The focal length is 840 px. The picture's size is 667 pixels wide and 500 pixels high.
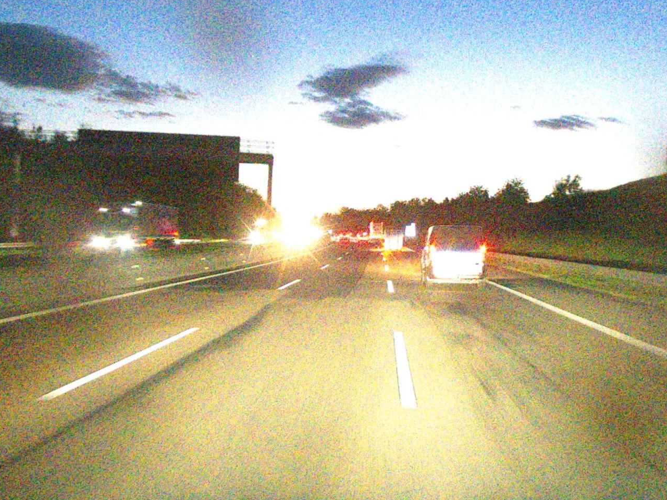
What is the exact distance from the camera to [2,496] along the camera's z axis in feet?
17.0

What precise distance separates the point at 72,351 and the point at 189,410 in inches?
176

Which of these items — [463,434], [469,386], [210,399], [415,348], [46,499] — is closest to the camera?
[46,499]

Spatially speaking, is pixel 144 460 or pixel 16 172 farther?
pixel 16 172

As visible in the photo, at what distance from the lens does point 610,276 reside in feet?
102

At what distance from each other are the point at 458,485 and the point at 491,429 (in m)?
1.81

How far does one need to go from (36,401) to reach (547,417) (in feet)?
15.5

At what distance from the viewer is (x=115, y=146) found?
6920cm

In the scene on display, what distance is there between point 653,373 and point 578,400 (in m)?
2.24

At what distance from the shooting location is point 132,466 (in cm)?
582

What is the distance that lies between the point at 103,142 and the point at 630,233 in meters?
43.8

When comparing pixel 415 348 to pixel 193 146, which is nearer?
pixel 415 348

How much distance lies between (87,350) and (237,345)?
2041 mm

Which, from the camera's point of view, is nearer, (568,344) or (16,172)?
(568,344)

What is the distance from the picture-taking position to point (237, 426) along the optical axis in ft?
23.7

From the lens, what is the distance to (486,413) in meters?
7.59

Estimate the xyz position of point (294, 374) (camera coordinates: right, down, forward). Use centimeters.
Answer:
(-44, 136, 974)

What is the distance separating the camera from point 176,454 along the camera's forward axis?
6196 mm

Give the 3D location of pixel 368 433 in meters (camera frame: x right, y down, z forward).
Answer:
(0.29, 1.42, 6.86)

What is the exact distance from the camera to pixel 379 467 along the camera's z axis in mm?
5864

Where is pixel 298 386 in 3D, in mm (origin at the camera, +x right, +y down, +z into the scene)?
(-370, 1385, 9069)

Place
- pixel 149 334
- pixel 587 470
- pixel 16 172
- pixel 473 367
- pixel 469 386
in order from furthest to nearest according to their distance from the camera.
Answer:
pixel 16 172
pixel 149 334
pixel 473 367
pixel 469 386
pixel 587 470

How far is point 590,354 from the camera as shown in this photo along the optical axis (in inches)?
454
